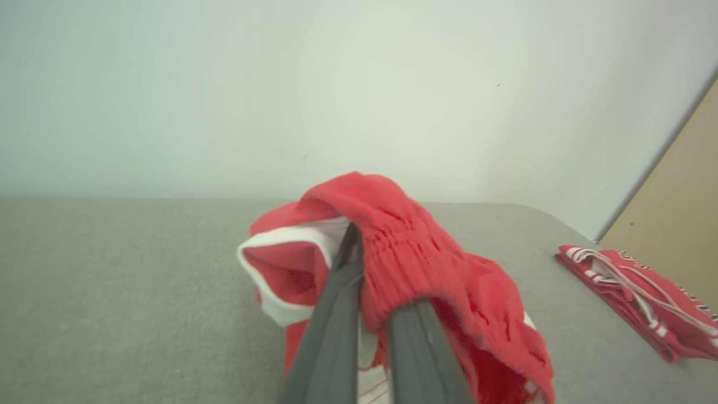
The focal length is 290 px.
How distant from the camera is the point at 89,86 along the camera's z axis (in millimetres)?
375

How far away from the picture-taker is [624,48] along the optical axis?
2.248 feet

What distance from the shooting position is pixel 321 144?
533mm

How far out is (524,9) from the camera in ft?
1.793

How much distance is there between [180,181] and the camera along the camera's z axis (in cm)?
47.4

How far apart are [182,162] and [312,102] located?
23.7 centimetres

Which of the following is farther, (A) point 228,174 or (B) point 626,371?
(A) point 228,174

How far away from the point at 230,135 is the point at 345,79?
8.46 inches

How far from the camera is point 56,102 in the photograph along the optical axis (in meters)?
0.369

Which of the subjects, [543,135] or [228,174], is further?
[543,135]

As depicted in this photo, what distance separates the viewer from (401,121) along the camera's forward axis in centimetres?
56.8

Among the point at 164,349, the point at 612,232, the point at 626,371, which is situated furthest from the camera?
the point at 612,232

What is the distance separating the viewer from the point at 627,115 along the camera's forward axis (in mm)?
813

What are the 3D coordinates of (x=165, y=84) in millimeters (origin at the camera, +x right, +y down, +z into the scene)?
(-277, -169, 406)

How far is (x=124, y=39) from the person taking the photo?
0.367 meters

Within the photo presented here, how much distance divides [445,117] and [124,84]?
54.7 centimetres

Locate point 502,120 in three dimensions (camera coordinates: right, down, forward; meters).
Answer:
(0.331, -0.189, 0.656)

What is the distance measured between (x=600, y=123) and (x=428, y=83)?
600 mm

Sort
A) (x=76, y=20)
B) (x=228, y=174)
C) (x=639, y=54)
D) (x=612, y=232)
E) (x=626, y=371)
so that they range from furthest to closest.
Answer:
(x=612, y=232)
(x=639, y=54)
(x=228, y=174)
(x=76, y=20)
(x=626, y=371)

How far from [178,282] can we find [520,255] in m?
0.398

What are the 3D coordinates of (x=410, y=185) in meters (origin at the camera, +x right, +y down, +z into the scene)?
(0.120, -0.038, 0.652)

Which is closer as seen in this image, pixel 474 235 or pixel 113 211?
pixel 113 211

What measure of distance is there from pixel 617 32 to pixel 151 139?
3.294 feet
